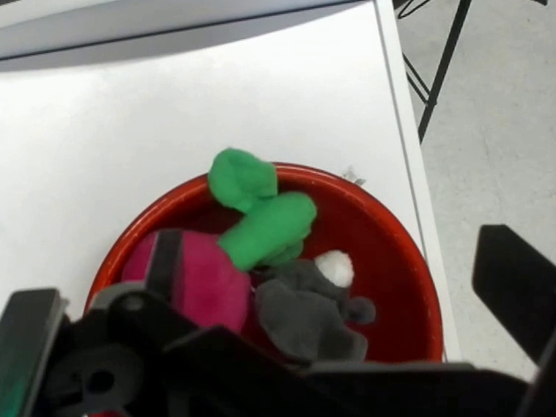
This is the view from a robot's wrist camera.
[request] I'd like the distance from the camera to the narrower green stem at (272, 230).
a) 444 millimetres b) 836 millimetres c) 235 millimetres d) 1575 millimetres
[reply] c
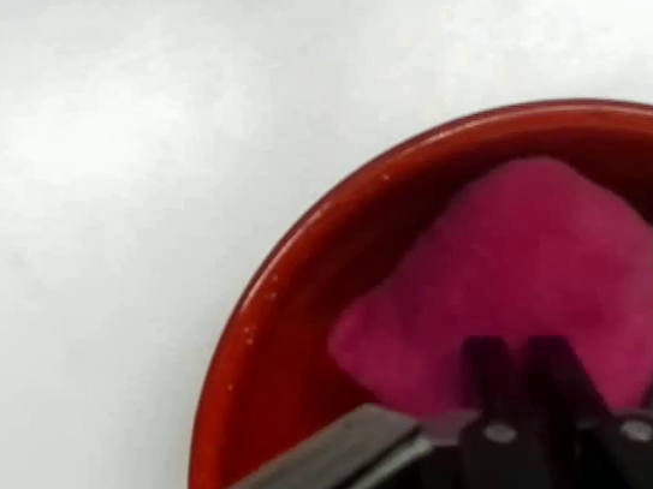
[request] I'd like the distance from the camera to the point at (443, 478).
a) 68 millimetres b) 213 millimetres c) 121 millimetres d) 39 millimetres
[reply] c
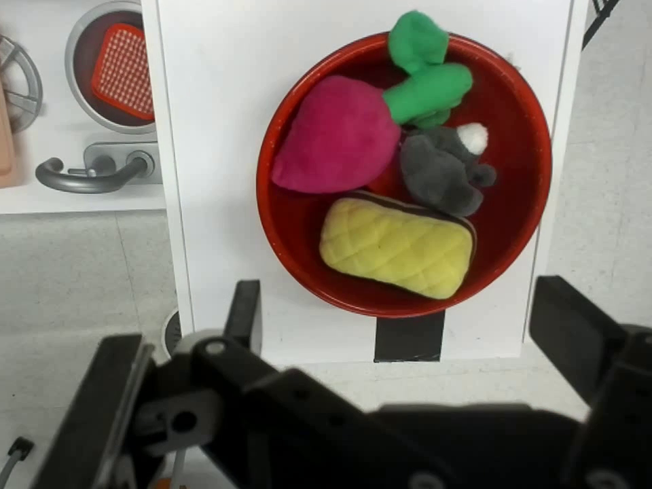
[request] I'd like the distance from the camera to the tulip plush toy at (340, 136).
a) 888 millimetres b) 136 millimetres c) 475 millimetres d) 254 millimetres
[reply] d
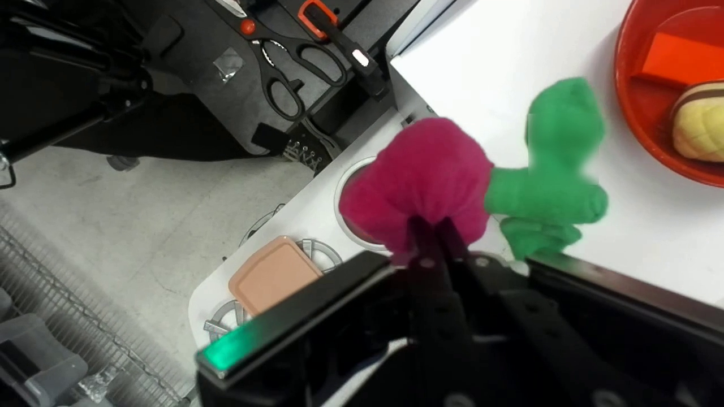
[request] I'd like the distance from the camera to the point at (333, 227).
a) 2824 millimetres b) 724 millimetres c) 1430 millimetres d) 5579 millimetres
[reply] b
